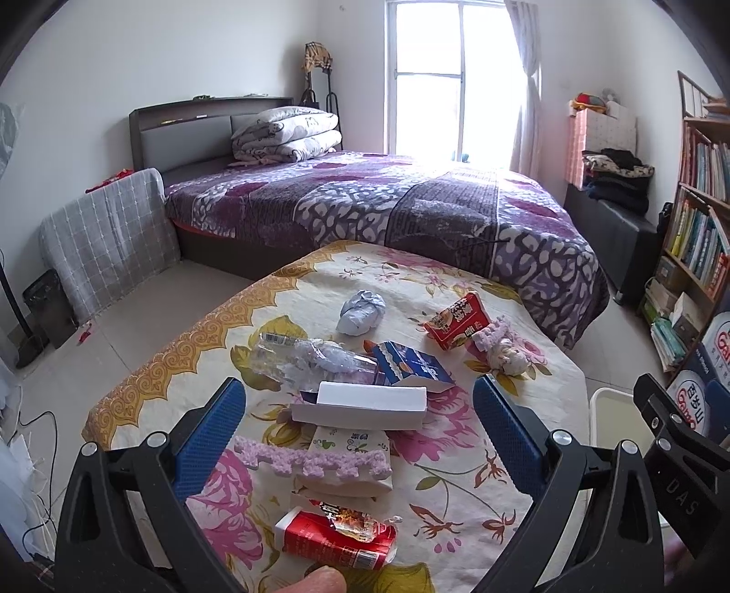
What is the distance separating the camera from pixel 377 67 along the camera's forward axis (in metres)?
2.008

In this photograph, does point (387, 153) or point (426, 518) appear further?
point (387, 153)

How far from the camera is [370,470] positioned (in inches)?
7.90

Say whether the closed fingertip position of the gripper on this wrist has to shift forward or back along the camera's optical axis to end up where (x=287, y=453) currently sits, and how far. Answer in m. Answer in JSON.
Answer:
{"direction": "forward", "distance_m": 0.083}

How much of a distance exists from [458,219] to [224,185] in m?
0.968

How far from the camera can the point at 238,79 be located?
1.516m

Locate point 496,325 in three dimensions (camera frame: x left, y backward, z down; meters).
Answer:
(-0.200, -0.377, 0.035)

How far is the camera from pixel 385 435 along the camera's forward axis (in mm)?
257

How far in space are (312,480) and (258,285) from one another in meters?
0.409

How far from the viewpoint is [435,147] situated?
2.358m

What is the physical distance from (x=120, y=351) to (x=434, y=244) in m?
1.043

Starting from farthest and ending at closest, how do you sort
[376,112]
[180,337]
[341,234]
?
[376,112]
[341,234]
[180,337]

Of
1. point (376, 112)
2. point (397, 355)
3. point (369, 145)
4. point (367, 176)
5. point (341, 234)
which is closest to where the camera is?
point (397, 355)

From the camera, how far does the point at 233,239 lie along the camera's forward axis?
0.961 metres

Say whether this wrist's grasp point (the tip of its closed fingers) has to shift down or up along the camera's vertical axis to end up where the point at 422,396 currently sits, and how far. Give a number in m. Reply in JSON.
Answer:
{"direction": "down", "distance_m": 0.054}

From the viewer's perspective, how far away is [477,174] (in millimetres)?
1239

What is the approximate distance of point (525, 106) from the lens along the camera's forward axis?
1.600 meters

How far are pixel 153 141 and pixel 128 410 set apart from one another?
5.291 feet

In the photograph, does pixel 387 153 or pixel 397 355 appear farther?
pixel 387 153

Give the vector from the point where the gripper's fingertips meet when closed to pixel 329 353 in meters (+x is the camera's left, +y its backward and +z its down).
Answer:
(0.037, -0.213, 0.029)

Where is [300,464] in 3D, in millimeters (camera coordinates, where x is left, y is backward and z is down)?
(50, -206, 137)

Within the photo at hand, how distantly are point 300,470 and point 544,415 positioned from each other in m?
0.291

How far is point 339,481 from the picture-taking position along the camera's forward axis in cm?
20.3

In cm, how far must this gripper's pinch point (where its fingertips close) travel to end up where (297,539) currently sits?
15.6

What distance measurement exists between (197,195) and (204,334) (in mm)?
888

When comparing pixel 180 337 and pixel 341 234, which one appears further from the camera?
pixel 341 234

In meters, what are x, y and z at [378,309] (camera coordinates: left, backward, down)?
(-0.029, -0.414, 0.011)
